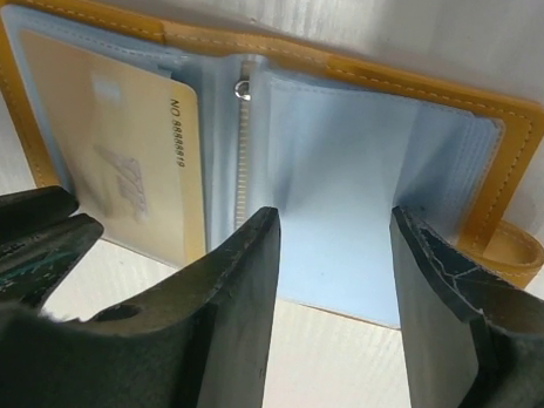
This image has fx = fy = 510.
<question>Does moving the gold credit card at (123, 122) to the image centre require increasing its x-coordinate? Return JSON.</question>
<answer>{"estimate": "yes"}</answer>
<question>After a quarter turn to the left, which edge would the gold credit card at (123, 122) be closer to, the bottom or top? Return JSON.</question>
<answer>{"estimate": "bottom"}</answer>
